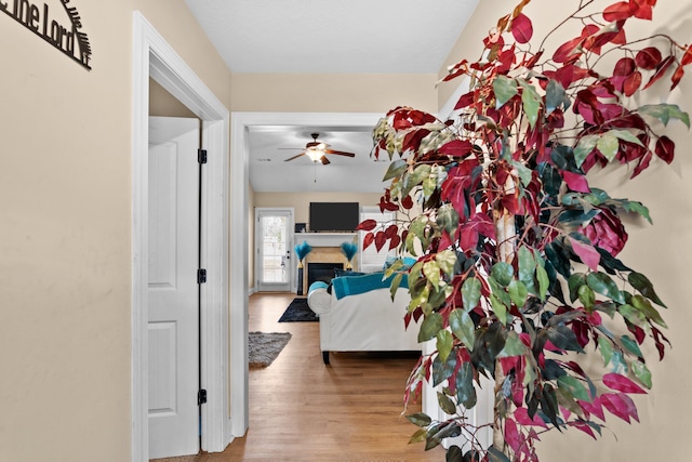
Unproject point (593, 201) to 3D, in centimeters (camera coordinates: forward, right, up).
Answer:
(75, 49, 6)

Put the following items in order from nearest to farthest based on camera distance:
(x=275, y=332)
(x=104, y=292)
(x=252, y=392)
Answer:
(x=104, y=292)
(x=252, y=392)
(x=275, y=332)

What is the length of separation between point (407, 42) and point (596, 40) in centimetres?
166

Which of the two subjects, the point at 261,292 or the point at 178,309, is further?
the point at 261,292

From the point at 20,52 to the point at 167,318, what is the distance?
1722 mm

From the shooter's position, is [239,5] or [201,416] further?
[201,416]

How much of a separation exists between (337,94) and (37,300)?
6.96ft

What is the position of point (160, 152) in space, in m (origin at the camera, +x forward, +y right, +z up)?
(2.30, -1.14, 0.49)

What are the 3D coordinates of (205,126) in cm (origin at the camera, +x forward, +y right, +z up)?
(238, -89, 67)

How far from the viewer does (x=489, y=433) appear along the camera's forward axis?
1.83m

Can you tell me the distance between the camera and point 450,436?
920mm

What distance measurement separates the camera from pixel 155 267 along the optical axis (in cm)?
229

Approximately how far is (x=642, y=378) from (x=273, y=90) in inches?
98.2

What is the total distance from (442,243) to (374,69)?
6.79 ft

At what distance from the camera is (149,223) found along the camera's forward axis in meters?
2.27

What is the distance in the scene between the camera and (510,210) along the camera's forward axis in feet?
2.47

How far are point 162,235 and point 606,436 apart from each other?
2290 mm

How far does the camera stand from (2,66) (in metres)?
0.85

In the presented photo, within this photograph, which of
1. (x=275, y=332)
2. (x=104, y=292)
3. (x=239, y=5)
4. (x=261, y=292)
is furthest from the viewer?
(x=261, y=292)

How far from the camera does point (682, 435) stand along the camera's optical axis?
0.81 m

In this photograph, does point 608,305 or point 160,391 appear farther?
point 160,391

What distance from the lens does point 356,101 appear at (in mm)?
2592

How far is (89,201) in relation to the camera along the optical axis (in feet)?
3.68
